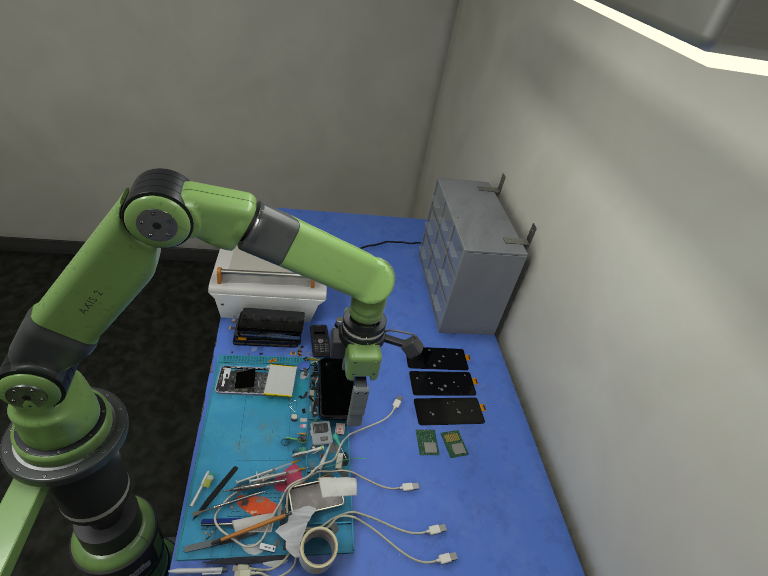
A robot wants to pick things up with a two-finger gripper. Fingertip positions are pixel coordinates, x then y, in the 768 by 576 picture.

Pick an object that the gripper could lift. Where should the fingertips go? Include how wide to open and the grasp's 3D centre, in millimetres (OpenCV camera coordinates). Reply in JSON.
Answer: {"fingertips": [[261, 382], [299, 386]], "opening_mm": 87, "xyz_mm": [-235, 219, 1088]}

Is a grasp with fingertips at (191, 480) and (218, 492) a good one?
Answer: Yes

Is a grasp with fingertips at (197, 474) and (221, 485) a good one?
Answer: Yes

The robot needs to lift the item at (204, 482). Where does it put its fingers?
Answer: [[192, 482], [216, 491]]

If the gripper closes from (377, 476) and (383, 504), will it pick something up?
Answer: No

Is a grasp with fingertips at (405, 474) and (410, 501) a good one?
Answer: Yes

